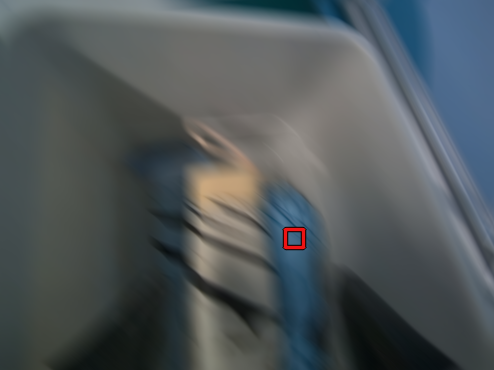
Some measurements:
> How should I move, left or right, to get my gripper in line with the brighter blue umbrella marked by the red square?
Easy: right.
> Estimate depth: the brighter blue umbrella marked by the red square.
Somewhere near 0.174 m.
